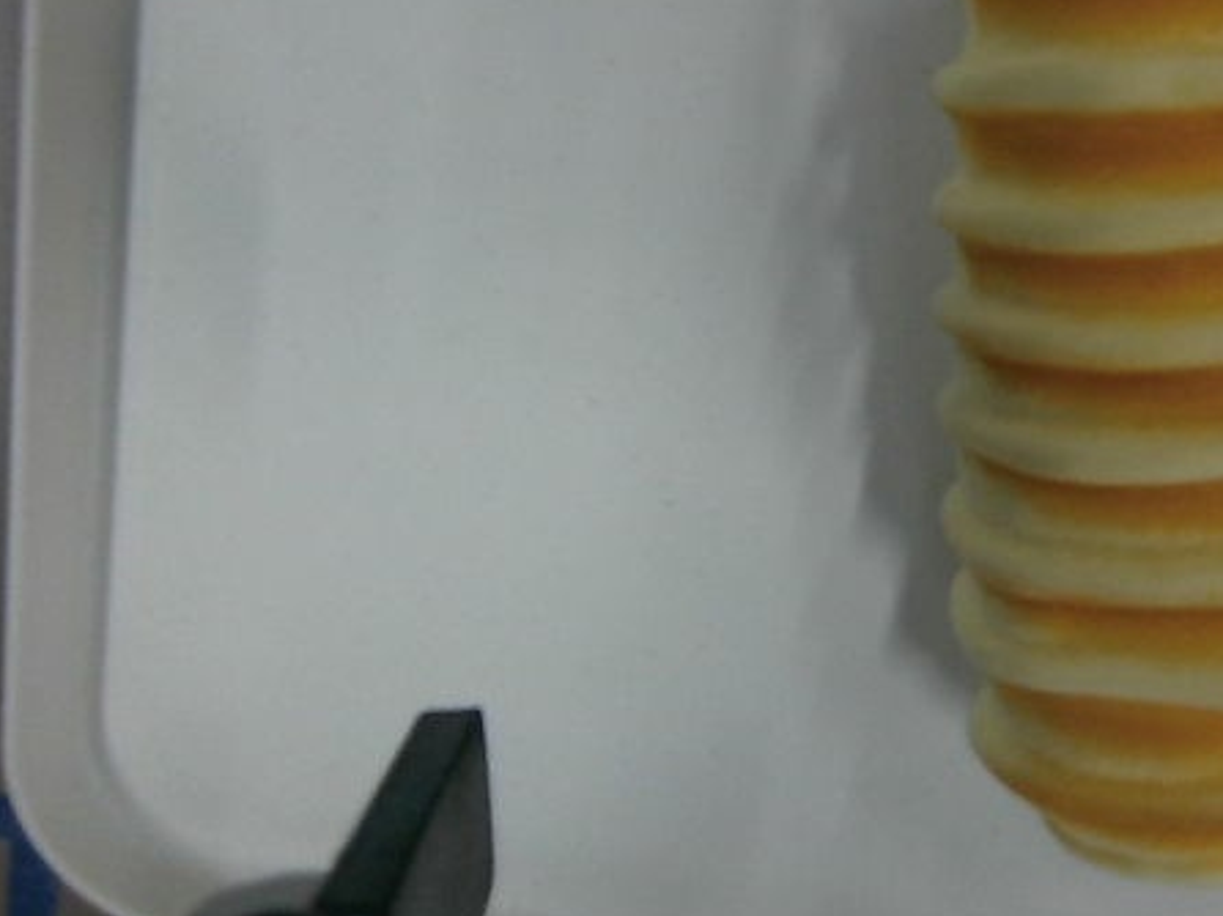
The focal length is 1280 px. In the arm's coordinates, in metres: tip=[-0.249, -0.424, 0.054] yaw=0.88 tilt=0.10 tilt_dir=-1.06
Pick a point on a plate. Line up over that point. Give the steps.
Plate: at (497, 17)
Where the gripper would land: (856, 539)
Error right in the image: about -0.055 m
Error up in the image: about 0.088 m
Image right, in the arm's axes = (cos(yaw), sin(yaw)) = (cos(0.88), sin(0.88)) = (0.637, 0.771)
Image up, in the arm's axes = (-sin(yaw), cos(yaw)) = (-0.771, 0.637)
Move = error right * image right + error up * image up = -0.055 * (0.637, 0.771) + 0.088 * (-0.771, 0.637) = (-0.103, 0.014) m
Target = tip + move = (-0.249, -0.424) + (-0.103, 0.014) = (-0.352, -0.410) m
Distance to move = sqrt((-0.103)^2 + 0.014^2) = 0.104 m
Lined up before the move (within 0.02 m)? 0.104 >= 0.02, so no
